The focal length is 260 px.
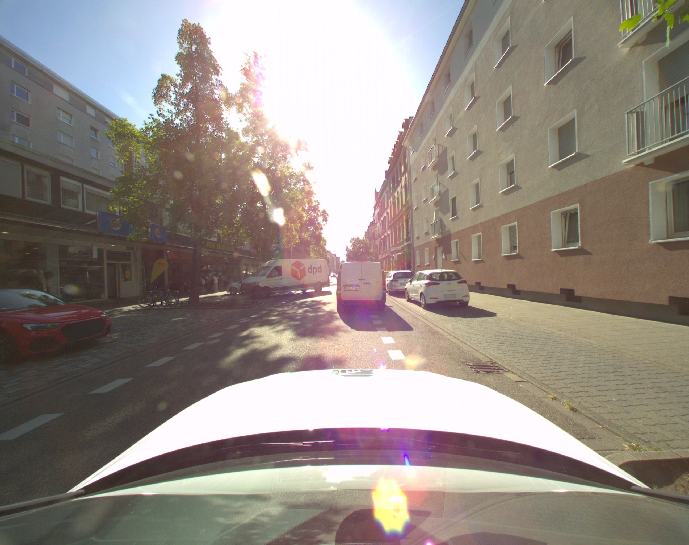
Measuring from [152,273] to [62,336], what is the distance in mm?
14164

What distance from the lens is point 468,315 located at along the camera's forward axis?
8179 mm

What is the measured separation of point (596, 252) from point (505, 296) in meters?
4.96

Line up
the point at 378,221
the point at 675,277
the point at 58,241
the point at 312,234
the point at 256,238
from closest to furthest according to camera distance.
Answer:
1. the point at 675,277
2. the point at 58,241
3. the point at 256,238
4. the point at 312,234
5. the point at 378,221

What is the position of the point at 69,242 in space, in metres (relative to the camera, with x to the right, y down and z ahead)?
(-14.14, -1.42, 13.03)

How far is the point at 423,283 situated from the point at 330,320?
4068 mm

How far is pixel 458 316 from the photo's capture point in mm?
8174

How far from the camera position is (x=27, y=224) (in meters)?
9.66

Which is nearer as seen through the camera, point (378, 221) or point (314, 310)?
point (314, 310)

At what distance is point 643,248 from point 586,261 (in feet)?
4.85

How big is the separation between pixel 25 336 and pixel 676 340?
11953mm

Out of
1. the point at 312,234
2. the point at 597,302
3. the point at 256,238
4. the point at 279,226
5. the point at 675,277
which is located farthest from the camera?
the point at 312,234

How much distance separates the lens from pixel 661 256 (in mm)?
5812

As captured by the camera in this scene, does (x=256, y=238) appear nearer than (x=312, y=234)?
Yes

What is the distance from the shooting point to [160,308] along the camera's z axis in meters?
11.9

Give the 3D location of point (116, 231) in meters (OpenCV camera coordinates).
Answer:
(-12.03, -2.00, 13.30)

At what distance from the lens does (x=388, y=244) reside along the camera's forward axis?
44.4 m

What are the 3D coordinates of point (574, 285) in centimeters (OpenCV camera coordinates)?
(706, 46, 809)

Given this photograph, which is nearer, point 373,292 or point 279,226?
point 373,292

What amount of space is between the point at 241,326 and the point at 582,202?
10.9m

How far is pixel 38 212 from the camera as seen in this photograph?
11.8m

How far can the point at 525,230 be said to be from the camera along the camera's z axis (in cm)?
1021

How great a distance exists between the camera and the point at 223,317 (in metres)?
9.69
